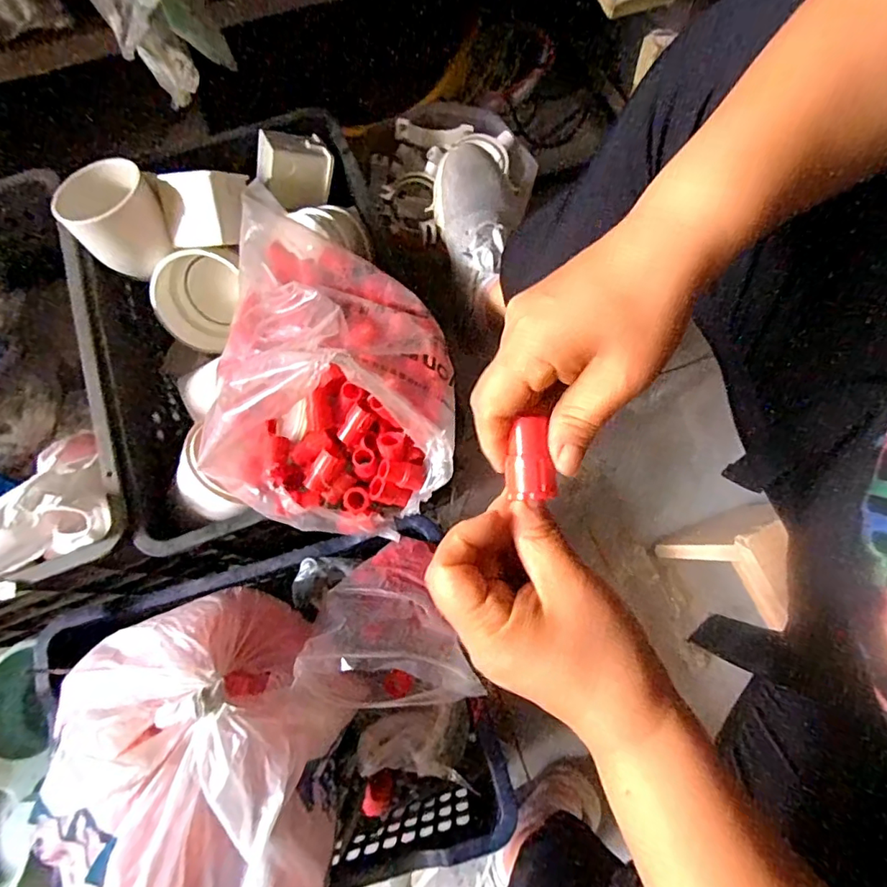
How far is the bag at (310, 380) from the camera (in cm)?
47.2
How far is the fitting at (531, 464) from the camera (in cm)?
24.5
